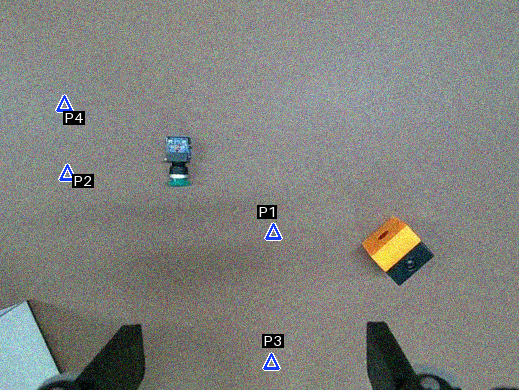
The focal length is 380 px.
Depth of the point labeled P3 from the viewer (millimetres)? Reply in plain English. I'd estimate 680 mm.
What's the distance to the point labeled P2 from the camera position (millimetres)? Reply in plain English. That's 648 mm.
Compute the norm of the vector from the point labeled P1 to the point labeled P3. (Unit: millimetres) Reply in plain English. roughly 238 mm
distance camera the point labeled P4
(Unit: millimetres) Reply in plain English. 631 mm.
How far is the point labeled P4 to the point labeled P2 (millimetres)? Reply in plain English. About 114 mm.
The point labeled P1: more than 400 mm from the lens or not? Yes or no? yes
